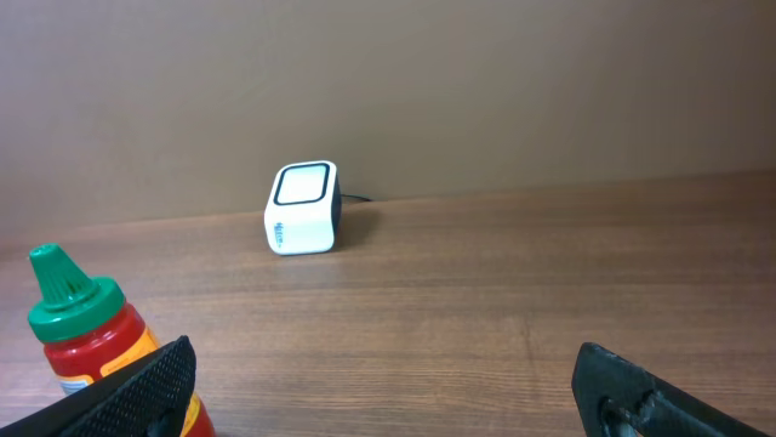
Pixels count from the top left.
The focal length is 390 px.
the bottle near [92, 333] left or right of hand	left
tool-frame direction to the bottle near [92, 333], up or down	down
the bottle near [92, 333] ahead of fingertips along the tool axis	8 cm
